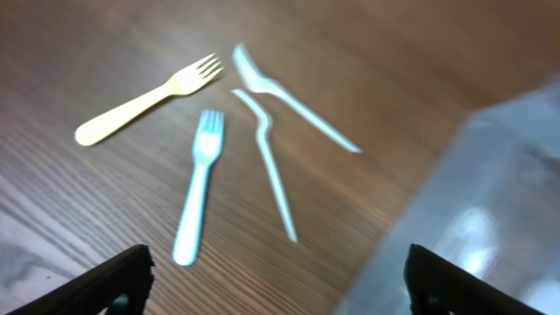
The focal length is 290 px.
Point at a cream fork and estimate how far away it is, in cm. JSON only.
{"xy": [195, 75], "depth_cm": 29.5}
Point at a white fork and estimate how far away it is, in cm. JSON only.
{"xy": [208, 138], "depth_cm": 29.2}
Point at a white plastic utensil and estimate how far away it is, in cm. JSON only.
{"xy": [263, 117], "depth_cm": 30.1}
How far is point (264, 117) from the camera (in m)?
0.301
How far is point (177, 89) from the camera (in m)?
0.290
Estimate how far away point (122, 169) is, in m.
0.286
